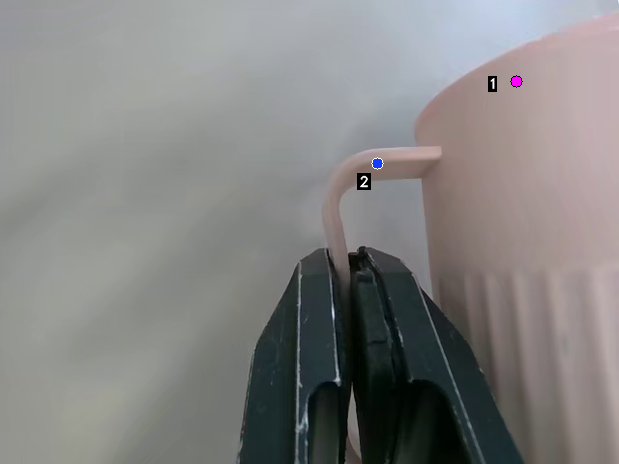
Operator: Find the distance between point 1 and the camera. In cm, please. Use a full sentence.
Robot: In this image, the depth of point 1 is roughly 7.5 centimetres.
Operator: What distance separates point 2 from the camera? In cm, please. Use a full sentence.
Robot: Measured from the camera, point 2 is 8.7 centimetres away.
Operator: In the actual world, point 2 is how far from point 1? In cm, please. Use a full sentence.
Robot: A string stretched from point 2 to point 1 would measure 3.2 centimetres.
